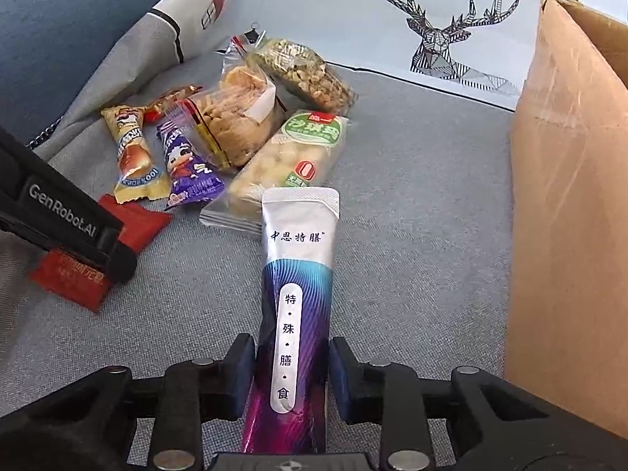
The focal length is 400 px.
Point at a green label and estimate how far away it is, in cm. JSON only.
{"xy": [312, 129], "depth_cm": 25.4}
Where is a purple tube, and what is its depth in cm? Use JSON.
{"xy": [285, 421], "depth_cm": 12.1}
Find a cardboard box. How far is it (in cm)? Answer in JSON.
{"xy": [616, 294], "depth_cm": 8.3}
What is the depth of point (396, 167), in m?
0.27
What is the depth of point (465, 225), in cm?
23.0
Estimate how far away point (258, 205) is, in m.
0.21
